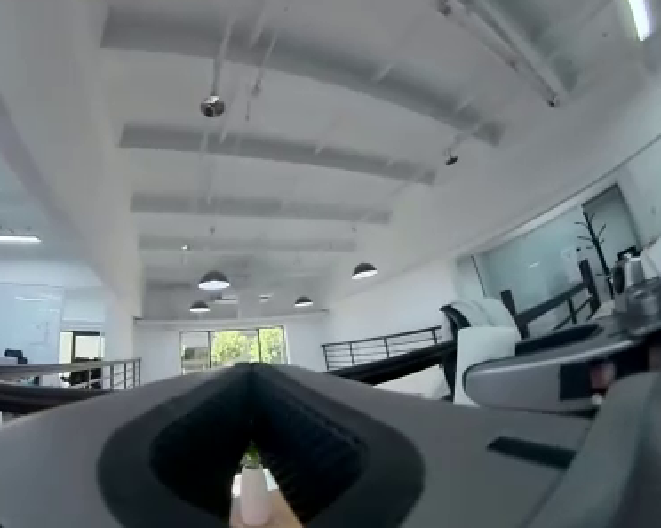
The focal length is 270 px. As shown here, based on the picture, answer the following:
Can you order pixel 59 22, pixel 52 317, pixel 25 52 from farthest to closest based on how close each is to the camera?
pixel 52 317
pixel 59 22
pixel 25 52

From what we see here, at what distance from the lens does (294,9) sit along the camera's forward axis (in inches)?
69.68

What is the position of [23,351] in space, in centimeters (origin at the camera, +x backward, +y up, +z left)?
(-276.2, -189.1, 527.6)

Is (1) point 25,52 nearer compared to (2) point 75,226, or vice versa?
(1) point 25,52

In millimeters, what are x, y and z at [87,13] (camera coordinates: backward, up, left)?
(-940, 1941, 1702)

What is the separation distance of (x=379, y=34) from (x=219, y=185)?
10.454 feet

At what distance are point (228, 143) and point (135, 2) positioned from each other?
2104 millimetres

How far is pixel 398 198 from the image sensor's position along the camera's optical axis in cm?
602.0

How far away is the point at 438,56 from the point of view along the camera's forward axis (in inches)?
103.36

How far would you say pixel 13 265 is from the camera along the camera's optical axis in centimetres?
289.5

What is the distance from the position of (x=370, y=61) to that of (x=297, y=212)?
3.18 meters

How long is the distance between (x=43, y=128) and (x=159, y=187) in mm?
2915

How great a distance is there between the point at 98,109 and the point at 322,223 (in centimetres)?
470.3

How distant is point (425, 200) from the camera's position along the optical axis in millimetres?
5812

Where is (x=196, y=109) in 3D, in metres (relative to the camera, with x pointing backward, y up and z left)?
(-2.517, 1.815, 1.476)

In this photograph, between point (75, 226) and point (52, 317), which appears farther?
point (52, 317)

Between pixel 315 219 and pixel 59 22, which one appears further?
pixel 315 219

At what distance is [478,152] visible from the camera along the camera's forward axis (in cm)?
462.5

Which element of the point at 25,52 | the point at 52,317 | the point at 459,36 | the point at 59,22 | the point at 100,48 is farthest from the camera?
the point at 52,317

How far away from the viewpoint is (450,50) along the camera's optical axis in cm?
257.0

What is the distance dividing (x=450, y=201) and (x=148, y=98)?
550.2 cm

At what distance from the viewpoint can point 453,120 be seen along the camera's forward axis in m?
3.66

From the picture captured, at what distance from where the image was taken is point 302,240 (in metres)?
6.43
